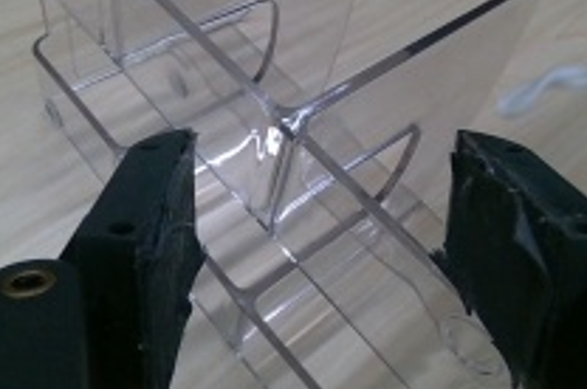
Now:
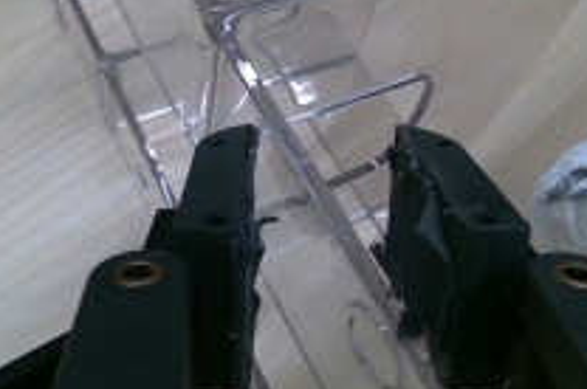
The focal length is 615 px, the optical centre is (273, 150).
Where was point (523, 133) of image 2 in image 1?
hidden
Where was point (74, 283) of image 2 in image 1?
hidden
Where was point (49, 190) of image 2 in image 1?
hidden
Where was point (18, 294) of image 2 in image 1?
hidden
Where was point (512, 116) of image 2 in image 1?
hidden
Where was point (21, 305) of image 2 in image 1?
hidden
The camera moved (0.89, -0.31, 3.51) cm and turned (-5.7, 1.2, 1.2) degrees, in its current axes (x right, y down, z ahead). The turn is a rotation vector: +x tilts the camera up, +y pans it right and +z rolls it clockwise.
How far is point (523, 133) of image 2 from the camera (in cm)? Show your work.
Match in image 1: hidden, so can't triangulate
Depth by eye ≈ 29.8 cm
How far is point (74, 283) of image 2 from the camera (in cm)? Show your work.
Match in image 1: hidden, so can't triangulate
Depth by eye ≈ 22.1 cm
